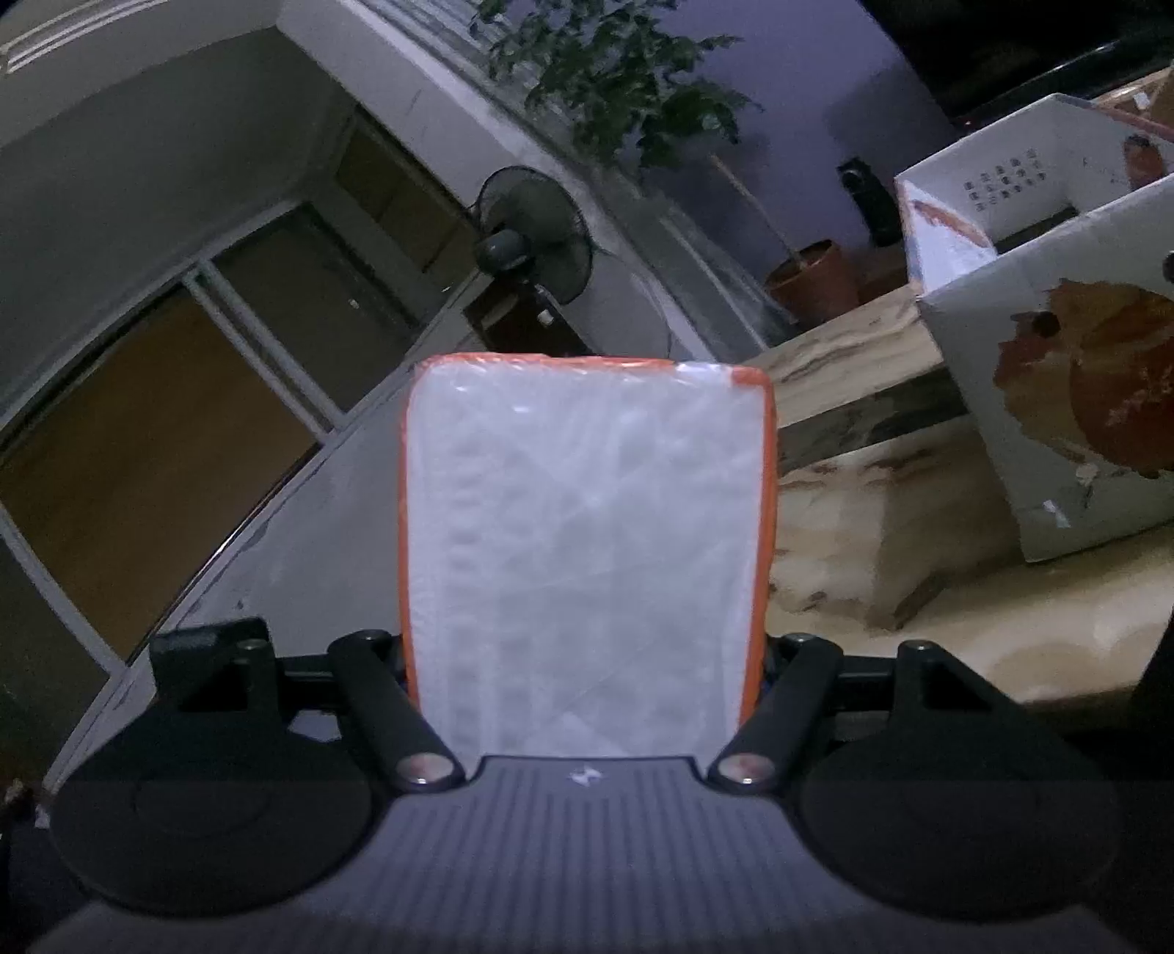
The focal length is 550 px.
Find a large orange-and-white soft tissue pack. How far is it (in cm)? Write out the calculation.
Pixel: (587, 544)
Endpoints: (401, 559), (768, 567)
Span in pixels = sqrt((768 - 401)^2 + (567 - 559)^2) = 367 px
Physical span ≈ 6.4 cm
Distance from the camera = focal length * physical span / span in pixels = 550 * 6.4 / 367 = 9.6 cm
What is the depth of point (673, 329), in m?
1.563
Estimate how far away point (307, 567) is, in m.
2.299
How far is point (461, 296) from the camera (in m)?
2.155
